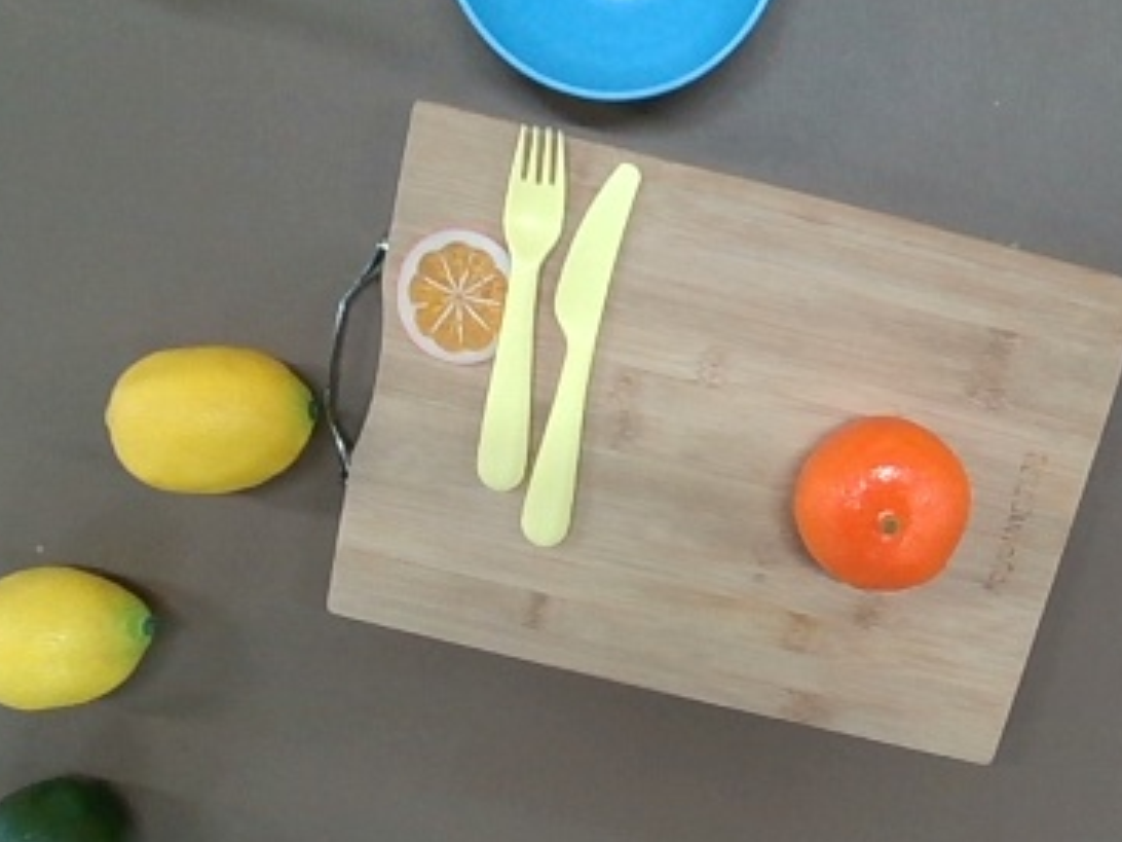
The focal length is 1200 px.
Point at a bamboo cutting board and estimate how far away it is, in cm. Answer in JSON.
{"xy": [772, 316], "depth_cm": 53.0}
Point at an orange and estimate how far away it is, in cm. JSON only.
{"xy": [883, 501], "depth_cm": 49.2}
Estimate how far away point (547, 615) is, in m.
0.568
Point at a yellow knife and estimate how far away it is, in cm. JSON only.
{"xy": [593, 248], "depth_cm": 52.0}
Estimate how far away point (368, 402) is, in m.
0.551
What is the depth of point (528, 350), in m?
0.530
